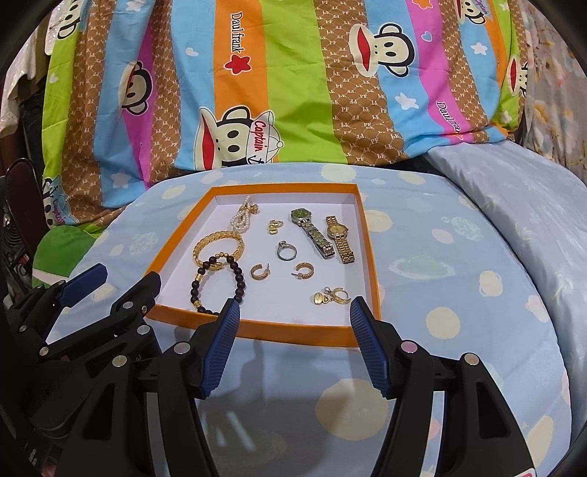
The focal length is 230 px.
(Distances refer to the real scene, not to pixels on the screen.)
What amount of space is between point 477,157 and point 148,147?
0.838 metres

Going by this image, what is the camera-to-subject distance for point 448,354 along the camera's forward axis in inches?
5.31

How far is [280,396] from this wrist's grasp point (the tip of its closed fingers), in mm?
67

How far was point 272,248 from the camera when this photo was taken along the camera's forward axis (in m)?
0.246

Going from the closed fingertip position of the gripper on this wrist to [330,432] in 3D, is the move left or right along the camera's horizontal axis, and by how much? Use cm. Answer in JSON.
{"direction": "right", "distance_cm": 2.2}

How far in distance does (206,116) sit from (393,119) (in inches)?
17.27

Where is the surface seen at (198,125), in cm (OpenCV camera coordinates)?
(-23.7, -29.9, 46.6)

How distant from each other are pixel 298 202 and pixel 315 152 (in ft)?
0.739

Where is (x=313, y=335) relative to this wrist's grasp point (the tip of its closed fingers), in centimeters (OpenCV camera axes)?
(1.2, 2.6, 2.2)

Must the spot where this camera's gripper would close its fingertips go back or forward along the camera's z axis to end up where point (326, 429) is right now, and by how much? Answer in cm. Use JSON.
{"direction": "back", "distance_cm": 1.9}

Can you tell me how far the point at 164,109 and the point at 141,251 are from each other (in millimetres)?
487

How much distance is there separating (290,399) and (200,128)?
0.566 meters

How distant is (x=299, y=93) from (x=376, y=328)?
532mm

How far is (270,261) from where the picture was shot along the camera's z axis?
23.0 centimetres

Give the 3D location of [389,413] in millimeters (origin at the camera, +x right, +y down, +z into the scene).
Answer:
(63, 111, 112)

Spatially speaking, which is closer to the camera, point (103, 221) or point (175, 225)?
point (175, 225)

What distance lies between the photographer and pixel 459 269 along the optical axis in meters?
0.196

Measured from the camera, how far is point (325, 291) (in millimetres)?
194

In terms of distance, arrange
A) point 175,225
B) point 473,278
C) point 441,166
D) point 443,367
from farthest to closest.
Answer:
point 441,166 → point 175,225 → point 473,278 → point 443,367

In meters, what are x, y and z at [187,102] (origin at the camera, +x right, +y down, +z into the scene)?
(-0.275, -0.369, 0.446)

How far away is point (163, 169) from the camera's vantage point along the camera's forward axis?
0.500 m

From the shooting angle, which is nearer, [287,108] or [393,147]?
[393,147]

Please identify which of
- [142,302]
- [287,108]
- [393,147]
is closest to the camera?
[142,302]

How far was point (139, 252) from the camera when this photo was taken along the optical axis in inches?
10.24

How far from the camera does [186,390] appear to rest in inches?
2.12

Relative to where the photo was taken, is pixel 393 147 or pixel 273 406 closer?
pixel 273 406

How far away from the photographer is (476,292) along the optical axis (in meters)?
0.171
